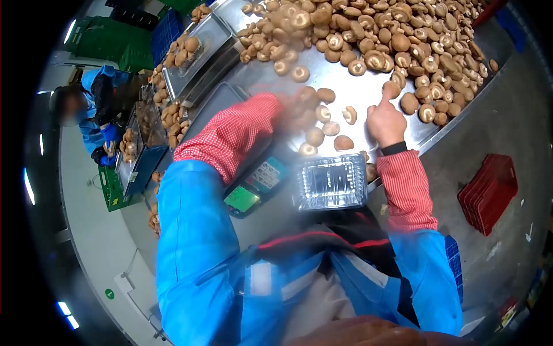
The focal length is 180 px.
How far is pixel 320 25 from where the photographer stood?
36.1 centimetres

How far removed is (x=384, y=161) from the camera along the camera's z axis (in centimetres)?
32.4

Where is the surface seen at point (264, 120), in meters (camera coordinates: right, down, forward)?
(-0.062, -0.100, 0.333)

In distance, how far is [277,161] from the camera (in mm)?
477

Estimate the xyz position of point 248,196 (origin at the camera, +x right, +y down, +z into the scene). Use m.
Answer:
(-0.149, 0.078, 0.535)

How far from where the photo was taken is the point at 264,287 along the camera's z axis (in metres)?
0.157

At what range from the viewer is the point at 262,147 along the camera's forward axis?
0.396 metres

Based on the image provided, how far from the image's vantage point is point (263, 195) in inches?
21.60

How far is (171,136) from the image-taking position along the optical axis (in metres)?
0.576

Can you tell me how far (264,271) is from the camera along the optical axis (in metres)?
0.177

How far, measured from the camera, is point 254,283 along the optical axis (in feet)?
0.532
